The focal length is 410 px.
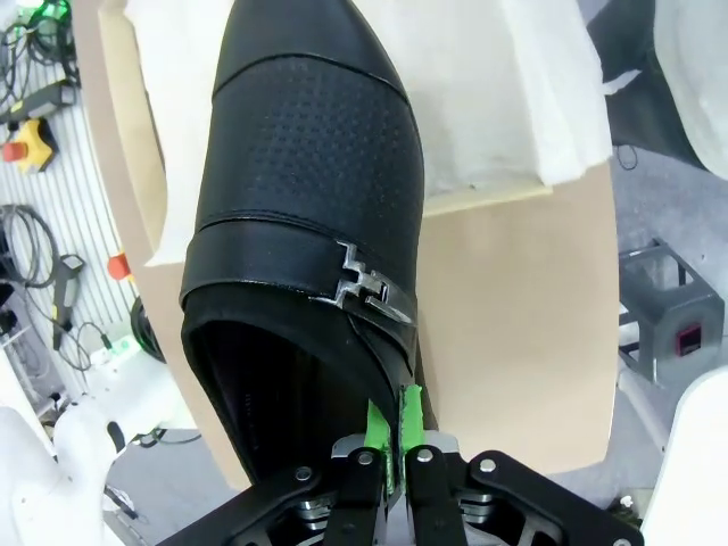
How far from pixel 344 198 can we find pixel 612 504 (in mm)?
2204

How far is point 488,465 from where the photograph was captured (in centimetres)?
9.4

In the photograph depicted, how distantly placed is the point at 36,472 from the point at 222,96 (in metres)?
0.571

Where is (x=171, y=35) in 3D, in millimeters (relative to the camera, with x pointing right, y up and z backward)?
(-190, 245, -325)

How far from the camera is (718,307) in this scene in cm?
80.8

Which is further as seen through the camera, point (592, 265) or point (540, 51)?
point (592, 265)

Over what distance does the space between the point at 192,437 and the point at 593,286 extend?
1983mm

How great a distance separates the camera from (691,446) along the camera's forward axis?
1.400ft

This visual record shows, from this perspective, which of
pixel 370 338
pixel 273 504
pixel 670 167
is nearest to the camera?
pixel 273 504

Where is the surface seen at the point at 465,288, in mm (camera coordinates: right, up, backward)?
(110, -5, -430)

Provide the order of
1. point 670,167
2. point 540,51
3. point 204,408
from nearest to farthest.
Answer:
point 540,51 → point 204,408 → point 670,167

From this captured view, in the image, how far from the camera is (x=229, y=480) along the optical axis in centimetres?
61.7

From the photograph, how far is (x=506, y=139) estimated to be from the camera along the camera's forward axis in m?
0.327

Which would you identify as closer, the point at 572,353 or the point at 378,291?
the point at 378,291

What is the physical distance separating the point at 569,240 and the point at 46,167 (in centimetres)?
88.4

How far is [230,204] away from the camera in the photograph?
0.399 feet

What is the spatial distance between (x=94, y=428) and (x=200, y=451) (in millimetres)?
1576

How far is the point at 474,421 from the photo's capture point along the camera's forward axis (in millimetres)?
485

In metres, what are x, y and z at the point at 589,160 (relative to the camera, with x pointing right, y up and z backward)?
(0.200, 0.108, -0.314)

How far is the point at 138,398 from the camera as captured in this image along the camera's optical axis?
0.608 meters

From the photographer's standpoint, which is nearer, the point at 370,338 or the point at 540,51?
the point at 370,338

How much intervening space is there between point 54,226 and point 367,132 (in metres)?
0.809

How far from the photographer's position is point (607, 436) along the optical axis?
0.463 meters
